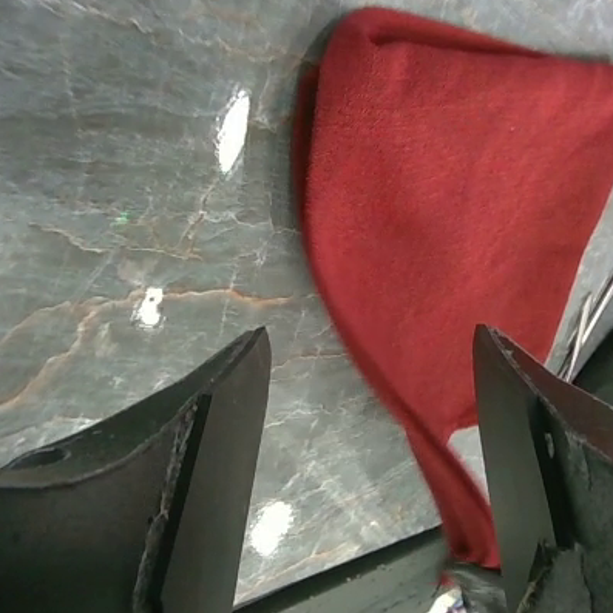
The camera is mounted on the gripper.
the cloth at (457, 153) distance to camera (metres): 0.257
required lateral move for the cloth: right
